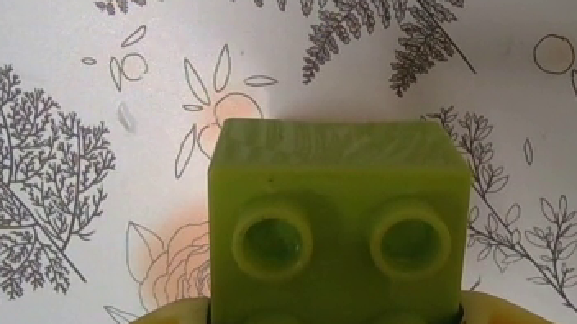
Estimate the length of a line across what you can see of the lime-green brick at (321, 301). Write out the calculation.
Physical size ~ 3.2 cm
Edge pixels: (212, 301), (458, 301)
Size in the image = 458 - 212 = 246 px
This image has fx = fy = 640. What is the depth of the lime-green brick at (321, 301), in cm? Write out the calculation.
Depth = focal length * physical size / size in the image = 640 * 3.2 / 246 = 8.3 cm
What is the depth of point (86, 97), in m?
0.140
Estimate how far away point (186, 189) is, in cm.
14.4
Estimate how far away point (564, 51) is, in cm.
12.9
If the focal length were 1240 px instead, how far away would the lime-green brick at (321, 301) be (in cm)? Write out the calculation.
Depth = focal length * physical size / size in the image = 1240 * 3.2 / 246 = 16.1 cm
